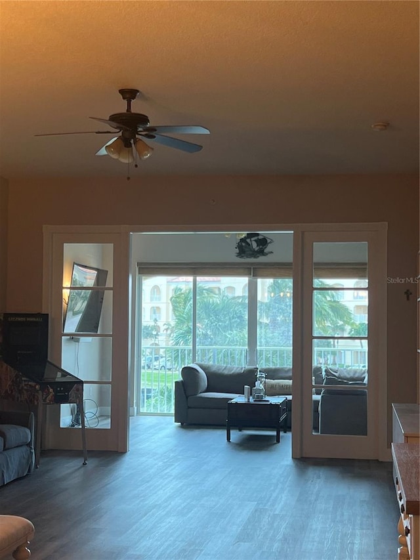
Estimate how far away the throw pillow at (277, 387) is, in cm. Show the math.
Edge pixels: (265, 387), (292, 387)
True span ~ 35.5 cm
Span in the image = 292 - 265 = 27 px
Focal length ~ 670 px
Depth = focal length * true span / span in the image = 670 * 35.5 / 27 = 880.9 cm
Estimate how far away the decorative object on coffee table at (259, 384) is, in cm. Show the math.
Edge pixels: (258, 368), (257, 400)
True span ~ 38.1 cm
Span in the image = sqrt((258 - 257)**2 + (400 - 368)**2) = 32 px
Depth = focal length * true span / span in the image = 670 * 38.1 / 32 = 797.7 cm
